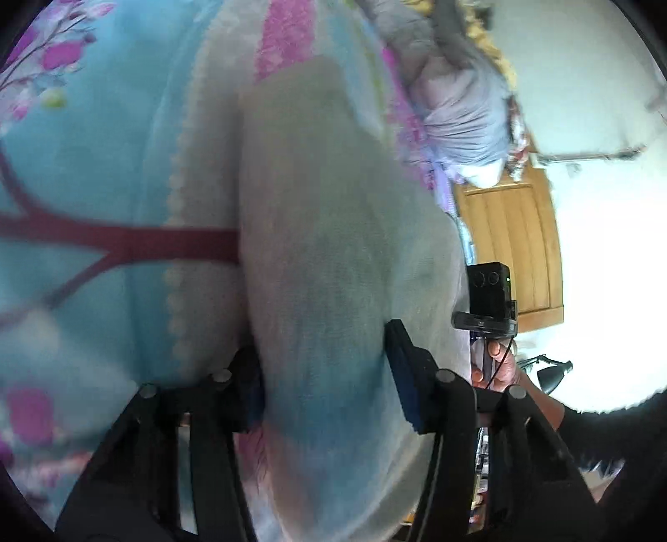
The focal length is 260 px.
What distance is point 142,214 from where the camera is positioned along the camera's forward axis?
7.5 cm

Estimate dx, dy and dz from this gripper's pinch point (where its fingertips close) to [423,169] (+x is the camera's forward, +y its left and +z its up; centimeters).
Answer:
(39.4, -21.3, 25.5)

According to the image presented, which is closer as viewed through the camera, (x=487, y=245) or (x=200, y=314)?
(x=200, y=314)

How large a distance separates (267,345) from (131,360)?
5.3 cm

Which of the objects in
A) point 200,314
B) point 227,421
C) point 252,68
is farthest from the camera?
point 252,68

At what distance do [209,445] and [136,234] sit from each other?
0.240ft

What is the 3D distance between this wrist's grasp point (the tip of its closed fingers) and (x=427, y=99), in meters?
0.70

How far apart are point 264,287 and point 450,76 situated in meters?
0.71

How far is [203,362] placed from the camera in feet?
0.29

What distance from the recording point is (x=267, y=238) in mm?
98

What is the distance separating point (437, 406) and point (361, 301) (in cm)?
5.5

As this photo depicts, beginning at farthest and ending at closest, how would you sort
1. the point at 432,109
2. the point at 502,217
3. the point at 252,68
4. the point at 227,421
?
1. the point at 502,217
2. the point at 432,109
3. the point at 252,68
4. the point at 227,421

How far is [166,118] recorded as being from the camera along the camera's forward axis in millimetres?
82

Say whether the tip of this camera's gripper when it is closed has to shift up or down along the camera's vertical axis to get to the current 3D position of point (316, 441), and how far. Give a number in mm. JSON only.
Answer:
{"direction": "down", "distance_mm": 37}

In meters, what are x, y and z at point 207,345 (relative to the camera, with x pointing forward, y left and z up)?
(0.092, 0.049, -0.032)

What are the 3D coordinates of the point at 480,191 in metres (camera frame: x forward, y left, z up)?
(1.031, -0.713, 0.360)

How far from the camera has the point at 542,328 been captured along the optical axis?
2.766ft

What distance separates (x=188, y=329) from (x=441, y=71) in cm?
76.9

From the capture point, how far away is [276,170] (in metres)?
0.10

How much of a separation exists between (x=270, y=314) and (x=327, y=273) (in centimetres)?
2.8

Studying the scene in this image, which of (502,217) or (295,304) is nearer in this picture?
(295,304)

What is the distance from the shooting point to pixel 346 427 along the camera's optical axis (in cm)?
9.5

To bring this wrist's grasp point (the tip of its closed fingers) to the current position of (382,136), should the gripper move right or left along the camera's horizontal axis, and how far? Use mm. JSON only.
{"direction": "right", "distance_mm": 77}

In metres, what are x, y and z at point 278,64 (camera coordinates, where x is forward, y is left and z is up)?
(0.148, 0.039, 0.155)

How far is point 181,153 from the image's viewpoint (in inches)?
3.52

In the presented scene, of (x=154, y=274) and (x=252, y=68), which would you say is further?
(x=252, y=68)

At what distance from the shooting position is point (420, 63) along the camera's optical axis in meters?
0.55
